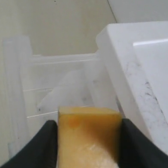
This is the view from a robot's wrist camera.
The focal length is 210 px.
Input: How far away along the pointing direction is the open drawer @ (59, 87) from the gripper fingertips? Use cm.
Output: Approximately 25.6 cm.
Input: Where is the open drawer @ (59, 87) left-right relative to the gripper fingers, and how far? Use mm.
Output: Left by 49 mm.
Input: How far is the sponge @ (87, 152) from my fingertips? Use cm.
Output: Approximately 1.4 cm.
